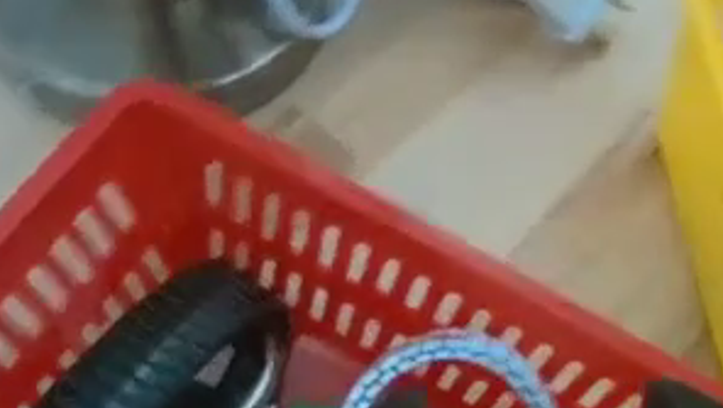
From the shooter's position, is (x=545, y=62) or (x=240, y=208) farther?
(x=545, y=62)

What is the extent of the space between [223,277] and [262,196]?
19 millimetres

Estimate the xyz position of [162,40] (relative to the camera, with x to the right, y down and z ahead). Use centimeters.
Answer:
(-5.0, -4.2, 21.8)

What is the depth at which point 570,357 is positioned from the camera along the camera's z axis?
14.9cm

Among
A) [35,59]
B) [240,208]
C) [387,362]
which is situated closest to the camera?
[387,362]

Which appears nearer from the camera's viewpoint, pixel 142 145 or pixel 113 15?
pixel 142 145

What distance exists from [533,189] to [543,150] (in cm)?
1.4

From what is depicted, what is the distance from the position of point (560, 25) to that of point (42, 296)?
15.8 centimetres

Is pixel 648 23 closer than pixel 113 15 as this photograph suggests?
No

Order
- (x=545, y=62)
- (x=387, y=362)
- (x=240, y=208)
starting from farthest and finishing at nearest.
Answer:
(x=545, y=62) > (x=240, y=208) > (x=387, y=362)

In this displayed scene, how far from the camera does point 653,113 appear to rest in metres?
0.24

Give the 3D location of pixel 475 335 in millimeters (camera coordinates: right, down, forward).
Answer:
(22, 25, 149)

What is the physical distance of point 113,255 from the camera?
17.3cm

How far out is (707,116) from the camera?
0.19 metres

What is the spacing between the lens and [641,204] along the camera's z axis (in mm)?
223

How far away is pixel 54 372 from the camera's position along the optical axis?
17.0cm

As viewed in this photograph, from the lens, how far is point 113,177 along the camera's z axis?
16.4cm

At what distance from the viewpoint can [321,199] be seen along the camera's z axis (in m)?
0.16

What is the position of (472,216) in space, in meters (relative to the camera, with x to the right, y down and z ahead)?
(0.031, 0.004, 0.218)

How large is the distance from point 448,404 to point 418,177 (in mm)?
68

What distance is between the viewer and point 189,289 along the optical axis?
16.5cm
